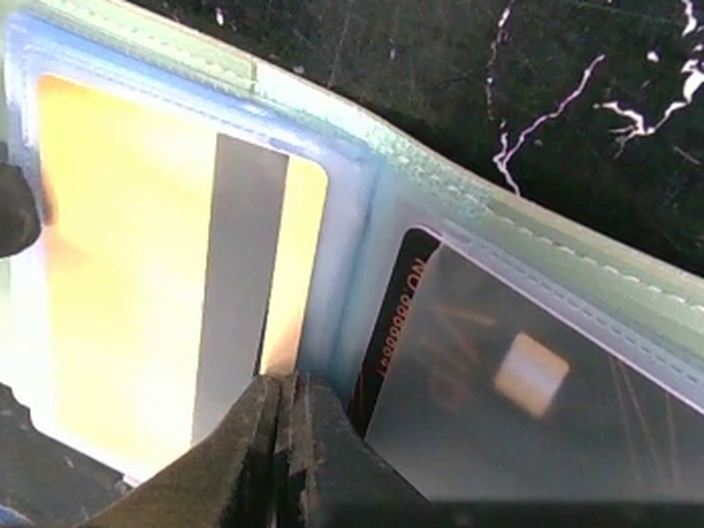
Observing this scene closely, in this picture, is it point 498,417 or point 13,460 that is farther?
point 13,460

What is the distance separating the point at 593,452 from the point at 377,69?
66 mm

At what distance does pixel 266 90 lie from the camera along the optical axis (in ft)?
0.417

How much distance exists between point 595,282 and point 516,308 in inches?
0.46

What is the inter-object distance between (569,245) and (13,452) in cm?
18.5

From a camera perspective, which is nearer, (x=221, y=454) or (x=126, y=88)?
(x=221, y=454)

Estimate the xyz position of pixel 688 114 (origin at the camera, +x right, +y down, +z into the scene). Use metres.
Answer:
(0.042, -0.019, 0.102)

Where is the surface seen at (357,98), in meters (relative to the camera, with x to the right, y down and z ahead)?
(0.001, -0.025, 0.123)

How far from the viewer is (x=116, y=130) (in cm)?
13.6

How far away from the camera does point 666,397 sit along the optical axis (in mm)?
112

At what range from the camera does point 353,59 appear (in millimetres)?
120

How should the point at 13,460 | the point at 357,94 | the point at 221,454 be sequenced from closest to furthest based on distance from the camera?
the point at 221,454
the point at 357,94
the point at 13,460

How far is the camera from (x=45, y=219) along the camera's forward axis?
150mm

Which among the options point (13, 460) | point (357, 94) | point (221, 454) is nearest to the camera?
point (221, 454)

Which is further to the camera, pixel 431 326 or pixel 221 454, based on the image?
pixel 431 326

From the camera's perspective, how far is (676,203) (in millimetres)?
107

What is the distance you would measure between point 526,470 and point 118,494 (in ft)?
0.423

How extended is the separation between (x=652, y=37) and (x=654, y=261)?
1.16 inches

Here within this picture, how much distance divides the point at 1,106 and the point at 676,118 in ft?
0.388

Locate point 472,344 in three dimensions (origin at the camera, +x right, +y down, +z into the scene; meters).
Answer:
(0.018, 0.012, 0.122)

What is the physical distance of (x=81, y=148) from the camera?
0.140 meters

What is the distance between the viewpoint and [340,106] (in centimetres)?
12.3

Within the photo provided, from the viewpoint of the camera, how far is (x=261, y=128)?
12.7 centimetres
